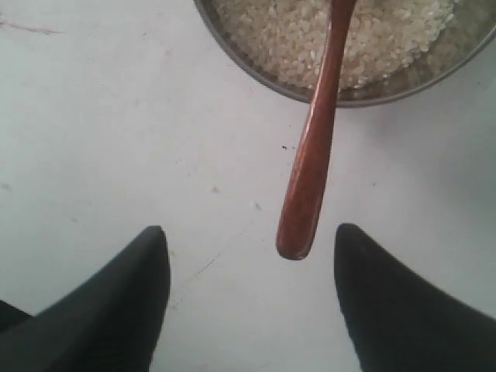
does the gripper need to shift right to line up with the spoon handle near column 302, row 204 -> yes
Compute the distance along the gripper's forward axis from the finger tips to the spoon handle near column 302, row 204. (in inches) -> about 1.5 in
